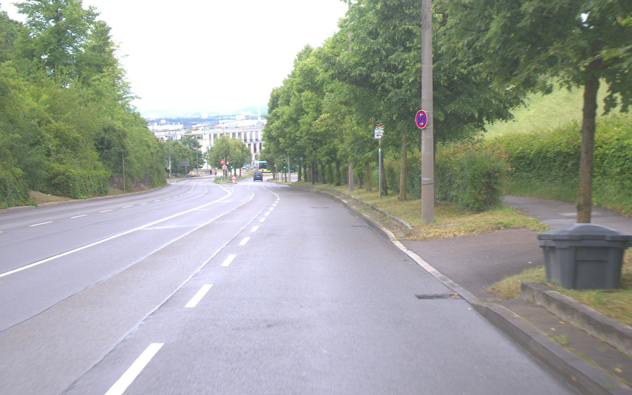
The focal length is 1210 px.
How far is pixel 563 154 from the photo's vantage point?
36.5 metres

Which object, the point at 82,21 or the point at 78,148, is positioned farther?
the point at 82,21

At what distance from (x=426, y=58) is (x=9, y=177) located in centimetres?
2187

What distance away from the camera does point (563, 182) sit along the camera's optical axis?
37.5m

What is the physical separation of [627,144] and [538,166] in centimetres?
1342

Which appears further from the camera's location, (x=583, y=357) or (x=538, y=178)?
(x=538, y=178)

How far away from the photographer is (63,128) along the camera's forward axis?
62637 millimetres

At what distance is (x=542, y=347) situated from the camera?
1005 centimetres

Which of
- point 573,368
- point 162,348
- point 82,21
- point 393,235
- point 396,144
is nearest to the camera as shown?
point 573,368

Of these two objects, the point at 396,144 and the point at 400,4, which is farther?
the point at 396,144

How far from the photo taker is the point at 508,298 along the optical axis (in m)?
14.5

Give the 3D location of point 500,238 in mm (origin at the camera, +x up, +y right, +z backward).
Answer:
(-796, 3589, -23530)

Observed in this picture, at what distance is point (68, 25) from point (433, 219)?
5199 centimetres

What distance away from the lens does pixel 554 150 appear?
37.7m

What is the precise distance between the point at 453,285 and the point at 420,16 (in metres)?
16.9

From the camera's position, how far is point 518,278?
52.3 ft

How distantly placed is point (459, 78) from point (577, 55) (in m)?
18.2

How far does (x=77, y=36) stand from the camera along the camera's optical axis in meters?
76.2

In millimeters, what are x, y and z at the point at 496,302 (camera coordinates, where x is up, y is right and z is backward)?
(-1174, 2031, -13618)

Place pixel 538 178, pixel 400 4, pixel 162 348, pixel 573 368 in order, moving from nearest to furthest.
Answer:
1. pixel 573 368
2. pixel 162 348
3. pixel 400 4
4. pixel 538 178

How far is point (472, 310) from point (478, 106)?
18232mm

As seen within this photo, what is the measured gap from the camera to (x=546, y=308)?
488 inches

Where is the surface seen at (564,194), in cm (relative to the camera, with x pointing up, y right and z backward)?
(10, 739, -3603)
